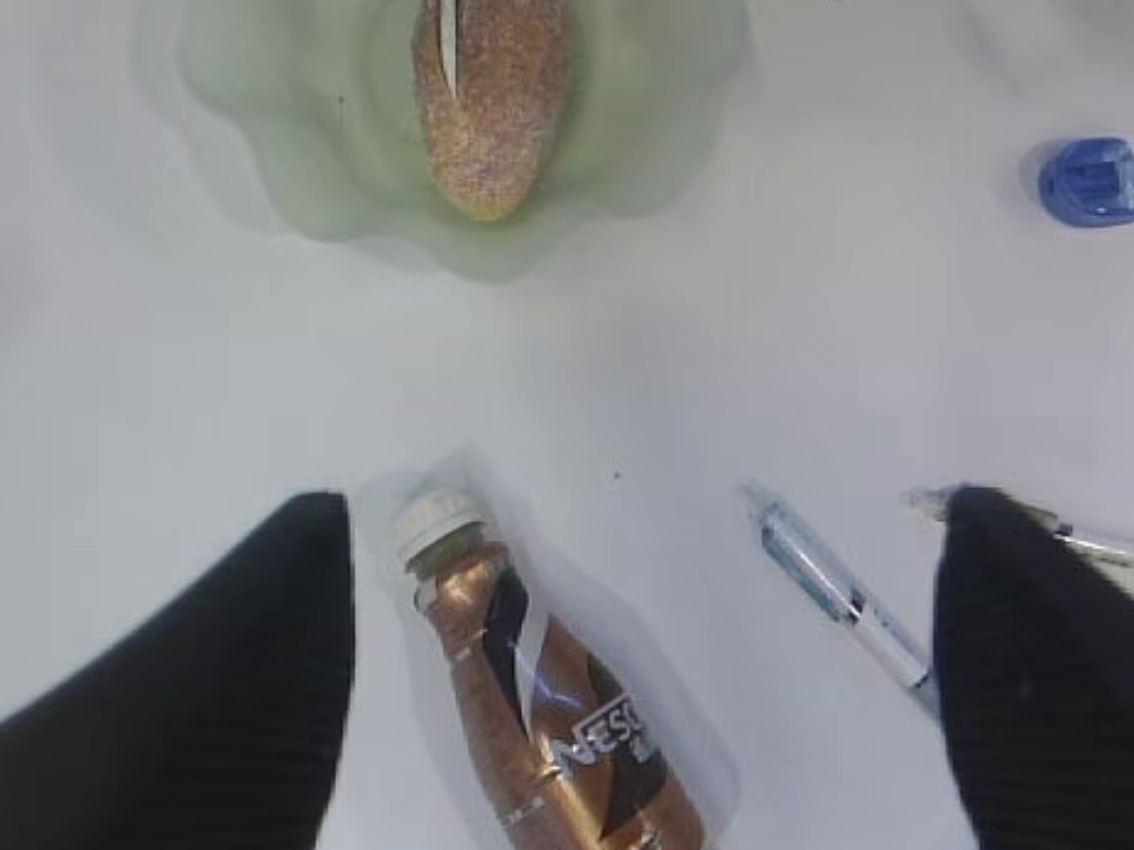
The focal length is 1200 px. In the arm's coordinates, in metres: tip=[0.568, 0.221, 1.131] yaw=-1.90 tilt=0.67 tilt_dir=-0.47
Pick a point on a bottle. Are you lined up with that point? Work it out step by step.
Bottle: at (591, 807)
Where the gripper would land if it went straight down: (532, 606)
Offset right in the picture ≈ 0.020 m
Offset up in the picture ≈ -0.061 m
Picture right, in the arm's axes = (cos(yaw), sin(yaw)) = (cos(-1.90), sin(-1.90)) = (-0.323, -0.946)
Picture up, in the arm's axes = (-sin(yaw), cos(yaw)) = (0.946, -0.323)
Move = offset right · picture right + offset up · picture up = 0.020 · (-0.323, -0.946) + (-0.061) · (0.946, -0.323) = (-0.064, 0.001) m
Goal = tip + move = (0.568, 0.221) + (-0.064, 0.001) = (0.504, 0.222) m
Length of the move = √((-0.064)² + 0.001²) = 0.064 m
Lined up (within 0.02 m)? 0.064 ≥ 0.02, so no
